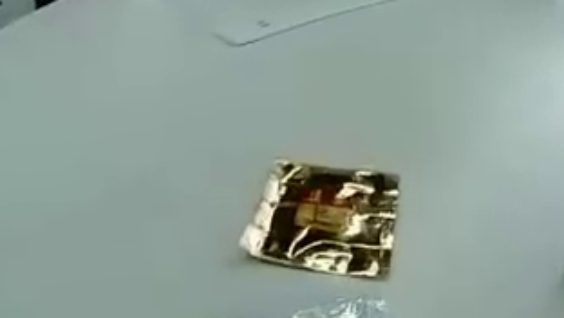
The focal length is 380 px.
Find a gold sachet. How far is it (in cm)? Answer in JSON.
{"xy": [326, 221], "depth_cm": 17.0}
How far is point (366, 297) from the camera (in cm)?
14.4
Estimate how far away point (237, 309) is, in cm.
14.2
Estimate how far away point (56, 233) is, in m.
0.168
